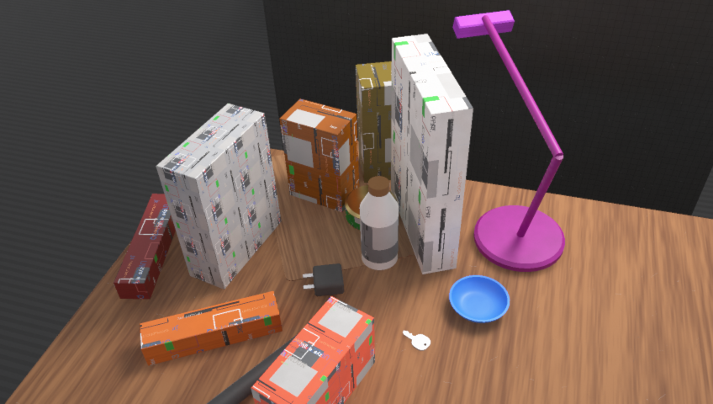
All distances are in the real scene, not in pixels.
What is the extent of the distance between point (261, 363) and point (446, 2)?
0.810 metres

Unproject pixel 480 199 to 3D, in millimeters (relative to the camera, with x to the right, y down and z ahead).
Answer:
(210, -4, 1081)

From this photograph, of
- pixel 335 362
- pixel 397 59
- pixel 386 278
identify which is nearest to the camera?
pixel 335 362

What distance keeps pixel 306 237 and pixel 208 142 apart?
245 mm

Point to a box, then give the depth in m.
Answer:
[374,118], 1.033 m

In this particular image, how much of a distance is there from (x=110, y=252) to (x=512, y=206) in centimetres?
134.1

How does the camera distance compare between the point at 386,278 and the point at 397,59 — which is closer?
the point at 397,59

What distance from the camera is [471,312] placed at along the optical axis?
89.9cm

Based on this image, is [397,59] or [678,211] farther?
[678,211]

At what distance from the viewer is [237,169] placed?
889 mm

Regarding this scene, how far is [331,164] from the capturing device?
1.006 meters

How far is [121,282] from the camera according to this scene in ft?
3.015

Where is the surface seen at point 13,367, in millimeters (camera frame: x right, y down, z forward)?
(-879, 423, 1630)

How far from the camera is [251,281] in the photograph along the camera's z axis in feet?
3.154

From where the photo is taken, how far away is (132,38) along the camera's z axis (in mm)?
2960

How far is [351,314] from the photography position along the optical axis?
789mm

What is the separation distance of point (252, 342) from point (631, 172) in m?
0.948

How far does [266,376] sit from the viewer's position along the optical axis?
72.6cm
